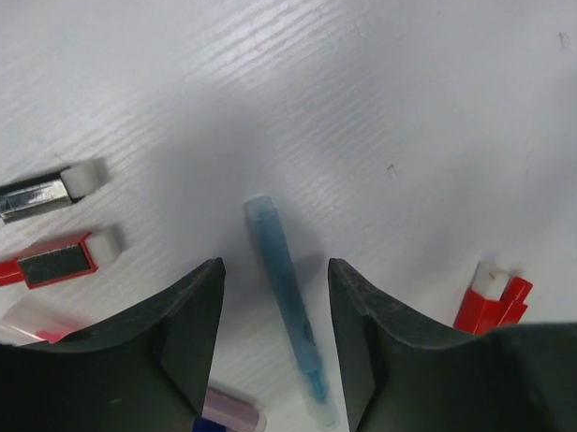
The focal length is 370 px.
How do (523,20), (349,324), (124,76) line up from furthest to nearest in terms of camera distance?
(523,20)
(124,76)
(349,324)

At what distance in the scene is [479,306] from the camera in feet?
0.568

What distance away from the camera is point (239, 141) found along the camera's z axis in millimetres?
138

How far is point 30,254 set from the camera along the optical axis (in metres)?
0.123

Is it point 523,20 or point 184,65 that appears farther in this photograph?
point 523,20

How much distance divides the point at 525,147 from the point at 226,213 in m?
0.136

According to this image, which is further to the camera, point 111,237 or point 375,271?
point 375,271

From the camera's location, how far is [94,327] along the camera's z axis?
78mm

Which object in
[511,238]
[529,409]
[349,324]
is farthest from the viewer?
[511,238]

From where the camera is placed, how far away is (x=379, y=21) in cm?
13.6

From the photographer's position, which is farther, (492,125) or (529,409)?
(492,125)

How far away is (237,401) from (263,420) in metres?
0.019

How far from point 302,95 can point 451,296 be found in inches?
4.78

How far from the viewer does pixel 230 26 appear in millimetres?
126

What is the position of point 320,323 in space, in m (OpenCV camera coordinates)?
(0.015, 0.050, 0.168)

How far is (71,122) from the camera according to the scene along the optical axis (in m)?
0.124

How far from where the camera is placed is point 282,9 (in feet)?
0.420

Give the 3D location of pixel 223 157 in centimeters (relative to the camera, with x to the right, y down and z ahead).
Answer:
(-2.4, -2.2, 13.8)

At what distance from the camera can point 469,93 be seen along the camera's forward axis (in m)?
0.151

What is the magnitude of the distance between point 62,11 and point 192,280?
0.093 m

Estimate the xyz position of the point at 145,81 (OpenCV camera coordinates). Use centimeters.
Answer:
(-4.9, -4.6, 12.5)

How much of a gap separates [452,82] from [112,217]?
0.143 meters

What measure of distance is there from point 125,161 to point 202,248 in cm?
4.3
